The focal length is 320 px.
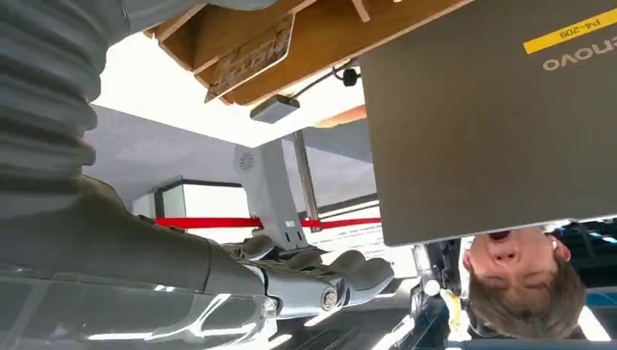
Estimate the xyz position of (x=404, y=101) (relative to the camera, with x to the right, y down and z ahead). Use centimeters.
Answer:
(9.2, -7.3, 30.2)

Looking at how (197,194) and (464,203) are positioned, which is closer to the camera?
(464,203)

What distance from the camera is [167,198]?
129.16 inches

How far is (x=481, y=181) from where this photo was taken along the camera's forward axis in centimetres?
24.2

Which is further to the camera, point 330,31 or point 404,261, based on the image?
point 404,261

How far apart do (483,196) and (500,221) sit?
21 millimetres

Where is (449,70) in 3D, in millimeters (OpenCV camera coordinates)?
(129, -98, 286)

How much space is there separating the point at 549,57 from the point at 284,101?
335mm

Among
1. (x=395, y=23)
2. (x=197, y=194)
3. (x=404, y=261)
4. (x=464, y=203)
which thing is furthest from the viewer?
(x=404, y=261)

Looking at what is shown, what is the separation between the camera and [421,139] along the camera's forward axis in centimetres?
28.0

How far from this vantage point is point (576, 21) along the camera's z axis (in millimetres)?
243

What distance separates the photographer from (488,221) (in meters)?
0.230

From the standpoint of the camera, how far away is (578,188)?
0.209 metres

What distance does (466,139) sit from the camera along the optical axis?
25.9cm

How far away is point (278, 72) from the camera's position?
0.617ft

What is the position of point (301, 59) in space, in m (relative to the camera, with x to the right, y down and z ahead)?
(-0.004, -0.067, 0.181)

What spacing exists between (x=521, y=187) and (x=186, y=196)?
325.4 centimetres

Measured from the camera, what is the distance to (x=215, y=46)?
182 millimetres

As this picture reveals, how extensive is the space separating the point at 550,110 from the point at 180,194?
329.7 centimetres

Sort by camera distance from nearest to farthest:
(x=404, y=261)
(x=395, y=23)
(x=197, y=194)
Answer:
(x=395, y=23)
(x=197, y=194)
(x=404, y=261)

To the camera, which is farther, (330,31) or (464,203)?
(464,203)

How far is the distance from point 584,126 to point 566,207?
60 mm

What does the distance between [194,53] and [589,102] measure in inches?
10.67
